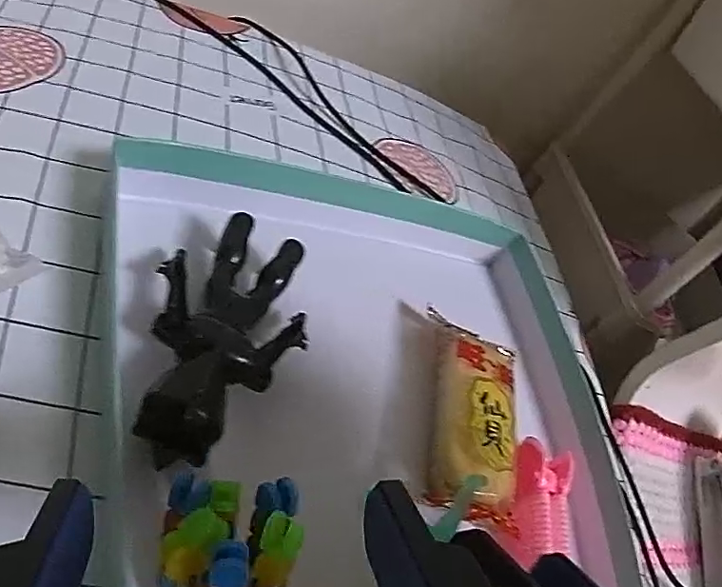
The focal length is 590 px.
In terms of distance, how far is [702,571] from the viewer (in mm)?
338

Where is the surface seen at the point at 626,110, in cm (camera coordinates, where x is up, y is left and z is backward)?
(17.6, -26.3, -50.8)

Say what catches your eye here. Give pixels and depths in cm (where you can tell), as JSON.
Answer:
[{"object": "bright block toy", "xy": [227, 545], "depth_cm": 12.3}, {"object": "yellow snack pack", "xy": [469, 421], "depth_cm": 21.9}, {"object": "teal-rimmed white tray", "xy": [124, 298]}, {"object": "black cable", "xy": [284, 88]}, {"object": "pink hair clip", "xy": [541, 498], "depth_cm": 22.4}]

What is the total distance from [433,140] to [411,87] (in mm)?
98

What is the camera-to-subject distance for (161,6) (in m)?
0.341

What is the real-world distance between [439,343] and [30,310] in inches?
6.80

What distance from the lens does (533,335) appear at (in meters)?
0.308

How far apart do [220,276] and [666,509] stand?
0.331 m

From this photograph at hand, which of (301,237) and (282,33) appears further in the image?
(282,33)

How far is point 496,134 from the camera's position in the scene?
21.11 inches

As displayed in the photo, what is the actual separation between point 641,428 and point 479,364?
0.180 metres

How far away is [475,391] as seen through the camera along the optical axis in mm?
229

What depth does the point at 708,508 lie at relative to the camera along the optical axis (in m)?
0.367

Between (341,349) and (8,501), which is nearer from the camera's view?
(8,501)

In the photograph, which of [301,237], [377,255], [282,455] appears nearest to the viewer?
[282,455]

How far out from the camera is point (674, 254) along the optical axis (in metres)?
0.668

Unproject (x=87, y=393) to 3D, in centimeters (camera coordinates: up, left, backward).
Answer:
(-3.2, 8.8, -17.3)

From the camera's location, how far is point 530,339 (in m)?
0.308
